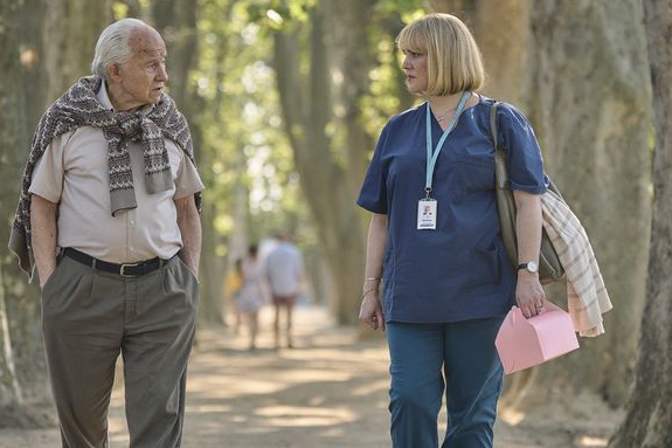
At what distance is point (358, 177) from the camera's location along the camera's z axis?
31.5 m

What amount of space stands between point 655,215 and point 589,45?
186 inches

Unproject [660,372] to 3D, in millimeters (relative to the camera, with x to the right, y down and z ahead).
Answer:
(1800, 822, 9404)

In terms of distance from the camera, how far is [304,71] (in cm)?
4785

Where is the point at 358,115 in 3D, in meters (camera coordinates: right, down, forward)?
(0.40, -1.94, 30.40)

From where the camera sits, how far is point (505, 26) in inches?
713

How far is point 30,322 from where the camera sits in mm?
14697

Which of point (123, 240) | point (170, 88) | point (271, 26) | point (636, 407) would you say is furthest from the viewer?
point (170, 88)

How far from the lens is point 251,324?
2736 centimetres

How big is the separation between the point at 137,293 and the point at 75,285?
0.22m

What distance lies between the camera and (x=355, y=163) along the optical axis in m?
31.2

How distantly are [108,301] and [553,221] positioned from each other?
165cm

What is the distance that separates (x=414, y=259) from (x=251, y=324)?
2131 centimetres

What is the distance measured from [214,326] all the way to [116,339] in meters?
35.6

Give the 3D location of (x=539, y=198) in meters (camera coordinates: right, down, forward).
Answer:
(0.74, -0.09, 6.19)

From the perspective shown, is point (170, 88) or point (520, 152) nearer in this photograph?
point (520, 152)

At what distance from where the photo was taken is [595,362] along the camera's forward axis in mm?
14000

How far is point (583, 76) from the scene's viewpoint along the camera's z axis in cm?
1413

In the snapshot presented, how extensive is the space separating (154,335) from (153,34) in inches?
43.2

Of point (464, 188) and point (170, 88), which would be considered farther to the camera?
point (170, 88)

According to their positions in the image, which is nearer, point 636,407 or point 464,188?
point 464,188

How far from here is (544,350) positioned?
19.6 ft

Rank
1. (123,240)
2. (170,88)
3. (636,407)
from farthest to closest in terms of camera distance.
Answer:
(170,88) > (636,407) > (123,240)
